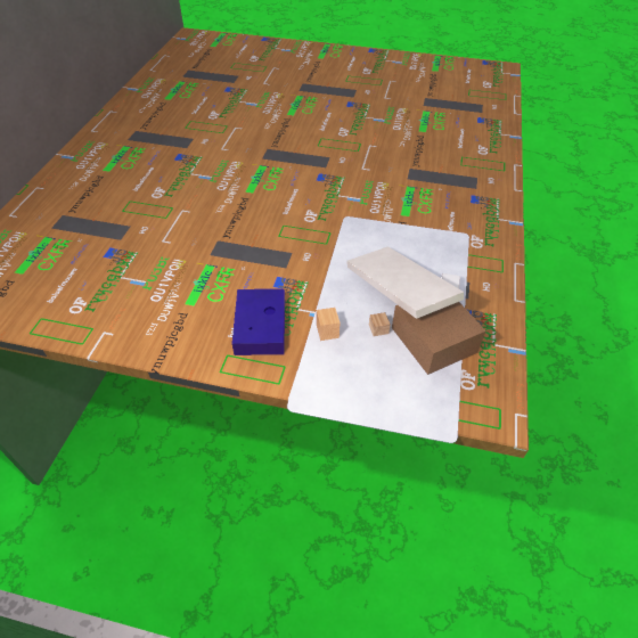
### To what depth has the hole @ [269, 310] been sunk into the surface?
0.006 m

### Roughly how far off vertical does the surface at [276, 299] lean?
90 deg

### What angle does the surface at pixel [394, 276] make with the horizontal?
19 deg

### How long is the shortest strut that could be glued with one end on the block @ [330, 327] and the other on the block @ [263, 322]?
0.053 m

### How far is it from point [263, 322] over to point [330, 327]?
0.108 m

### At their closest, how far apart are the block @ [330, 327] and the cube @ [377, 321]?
0.055 m

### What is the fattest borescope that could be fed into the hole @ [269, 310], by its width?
0.019 m

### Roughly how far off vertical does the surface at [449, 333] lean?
90 deg

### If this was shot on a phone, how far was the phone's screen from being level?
41 deg

